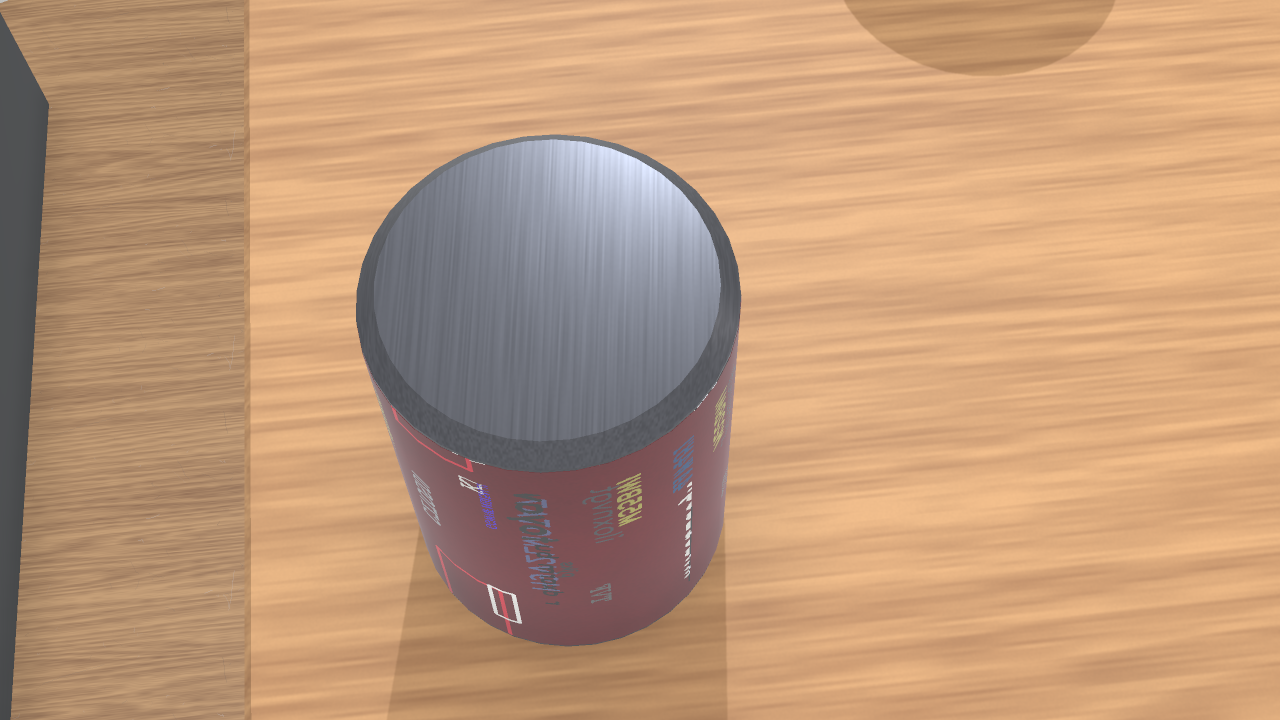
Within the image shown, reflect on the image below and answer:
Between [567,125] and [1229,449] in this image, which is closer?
[1229,449]

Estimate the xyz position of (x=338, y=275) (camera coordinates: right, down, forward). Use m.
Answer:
(-0.080, -0.022, 0.459)

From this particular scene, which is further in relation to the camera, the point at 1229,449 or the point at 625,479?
the point at 1229,449

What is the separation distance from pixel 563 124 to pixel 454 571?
146 millimetres

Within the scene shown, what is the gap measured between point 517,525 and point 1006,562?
0.453 feet

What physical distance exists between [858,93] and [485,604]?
18.4 cm

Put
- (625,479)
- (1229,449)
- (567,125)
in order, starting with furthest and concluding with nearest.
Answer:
(567,125), (1229,449), (625,479)

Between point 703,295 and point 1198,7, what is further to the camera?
point 1198,7

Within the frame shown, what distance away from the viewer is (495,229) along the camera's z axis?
1.102ft

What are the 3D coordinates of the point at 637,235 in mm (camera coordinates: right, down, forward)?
(0, -24, 335)

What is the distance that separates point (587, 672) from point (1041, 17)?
0.755 ft

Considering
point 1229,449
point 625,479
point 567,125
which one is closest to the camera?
point 625,479

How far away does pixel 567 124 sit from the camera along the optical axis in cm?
48.0

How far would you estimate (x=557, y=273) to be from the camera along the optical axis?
0.331 m

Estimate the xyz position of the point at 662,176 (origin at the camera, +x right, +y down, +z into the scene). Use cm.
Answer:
(0.4, -3.6, 34.1)

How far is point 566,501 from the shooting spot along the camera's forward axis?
0.330 meters

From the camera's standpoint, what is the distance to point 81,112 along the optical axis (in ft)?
4.642

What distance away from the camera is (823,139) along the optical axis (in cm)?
47.7

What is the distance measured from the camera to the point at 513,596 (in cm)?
38.2

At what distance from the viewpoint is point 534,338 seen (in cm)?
32.5

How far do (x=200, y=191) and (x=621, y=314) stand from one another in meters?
1.114

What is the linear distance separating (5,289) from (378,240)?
1.012 meters

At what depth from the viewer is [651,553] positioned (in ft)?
1.210
